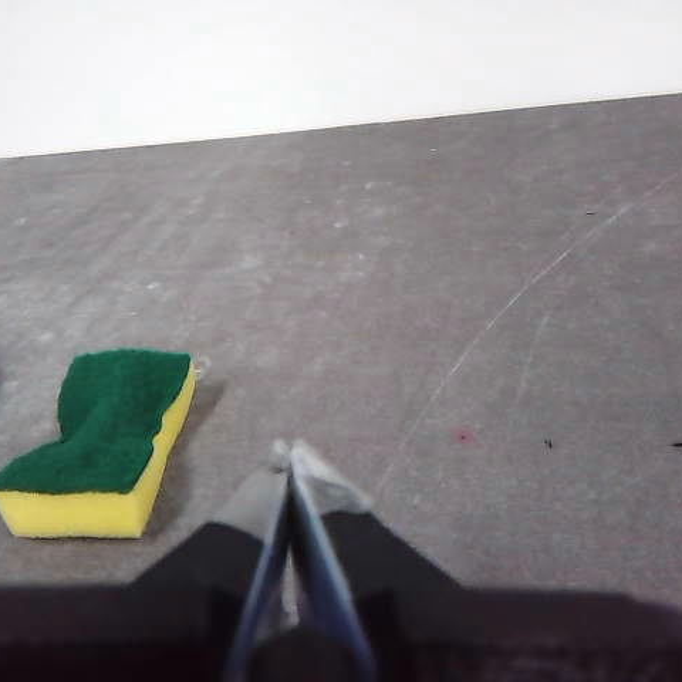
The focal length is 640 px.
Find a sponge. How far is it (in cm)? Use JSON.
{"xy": [88, 483], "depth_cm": 26.0}
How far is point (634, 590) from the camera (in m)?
0.228
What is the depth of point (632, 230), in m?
0.438
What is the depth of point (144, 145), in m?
0.811
